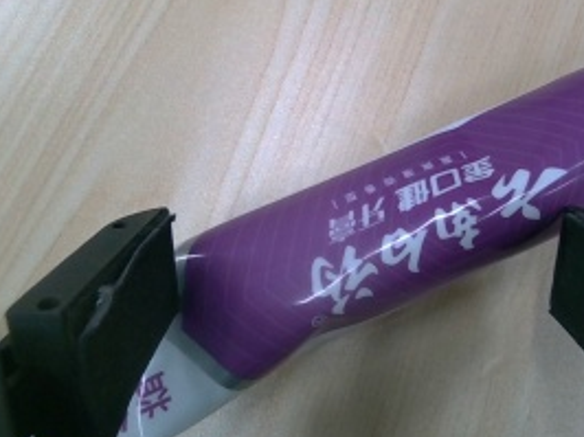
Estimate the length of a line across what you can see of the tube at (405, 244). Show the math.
Real size ≈ 2.7 cm
Edge pixels: (364, 166), (428, 288)
Size in the image = √((428 - 364)² + (288 - 166)²) = 138 px
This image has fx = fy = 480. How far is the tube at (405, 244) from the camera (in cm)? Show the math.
Depth = focal length · real size / size in the image = 480 · 2.7 / 138 = 9.4 cm
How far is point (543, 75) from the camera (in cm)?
13.1
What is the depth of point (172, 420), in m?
0.09
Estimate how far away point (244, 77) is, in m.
0.14
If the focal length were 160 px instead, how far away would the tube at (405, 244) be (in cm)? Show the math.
Depth = focal length · real size / size in the image = 160 · 2.7 / 138 = 3.1 cm
